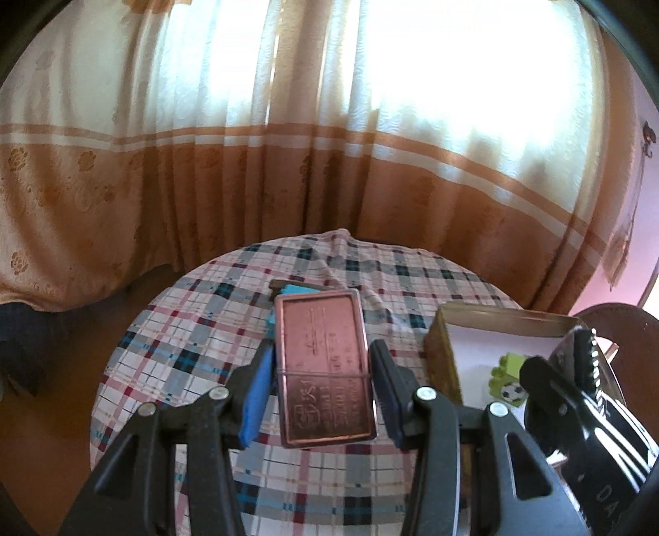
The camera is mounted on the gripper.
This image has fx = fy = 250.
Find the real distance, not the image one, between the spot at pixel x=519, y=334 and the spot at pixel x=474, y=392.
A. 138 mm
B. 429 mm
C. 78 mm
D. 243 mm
A
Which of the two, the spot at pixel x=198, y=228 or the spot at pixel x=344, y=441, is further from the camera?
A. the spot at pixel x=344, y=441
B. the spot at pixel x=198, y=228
B
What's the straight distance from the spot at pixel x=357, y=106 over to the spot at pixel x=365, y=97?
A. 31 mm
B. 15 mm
A
